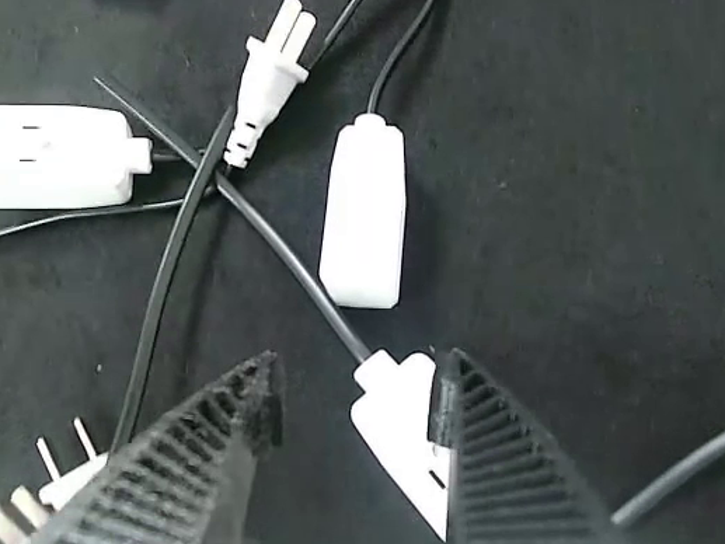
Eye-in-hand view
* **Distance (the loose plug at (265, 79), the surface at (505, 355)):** 4.5 inches.
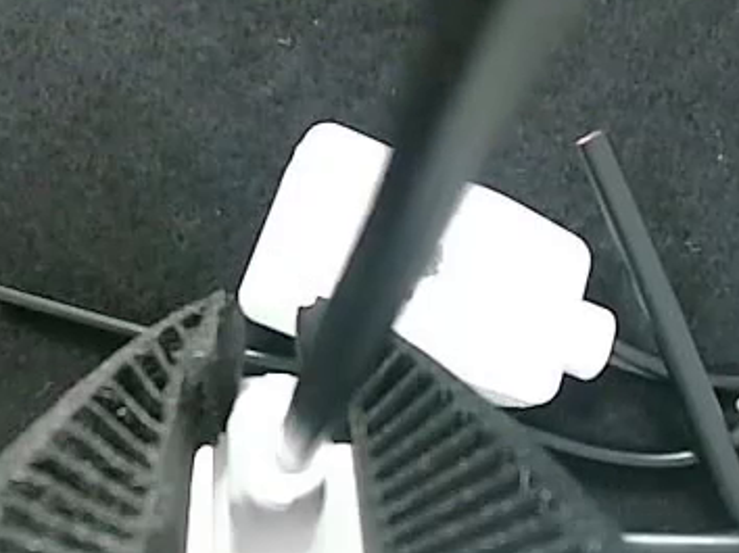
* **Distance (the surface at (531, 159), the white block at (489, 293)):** 1.3 inches.
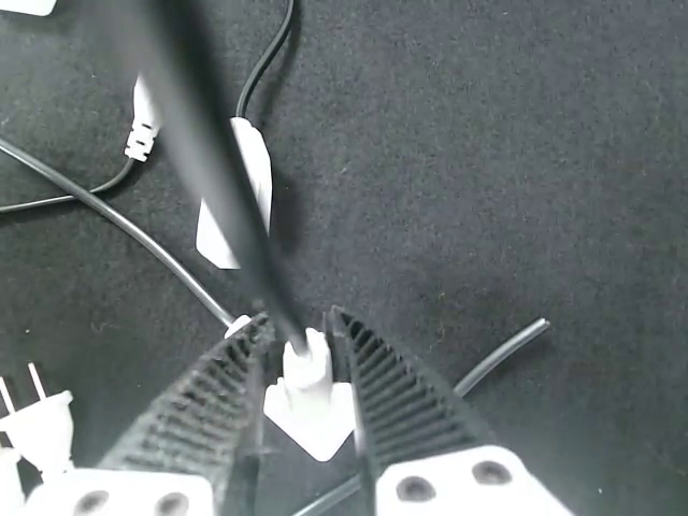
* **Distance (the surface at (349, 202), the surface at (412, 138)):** 1.4 inches.
